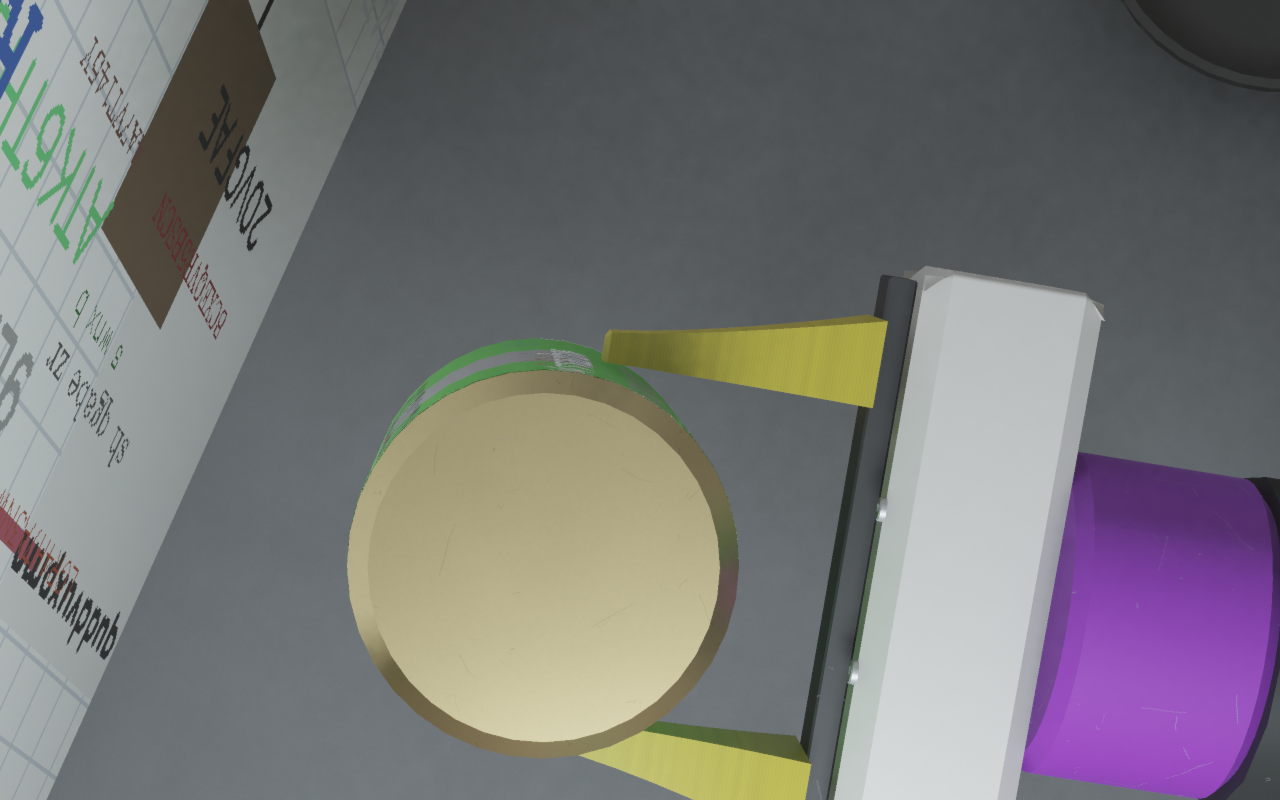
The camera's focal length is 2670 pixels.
Tell me how far it is between the point at [861, 573] and the can at [541, 552]. (Unit: cm)
~8.3 cm.
How far from the camera would you say the can at [541, 552] is? (Unit: cm)
~50.1 cm.
Which is further into the scene, the point at [861, 573] or the point at [782, 481]?
The point at [782, 481].
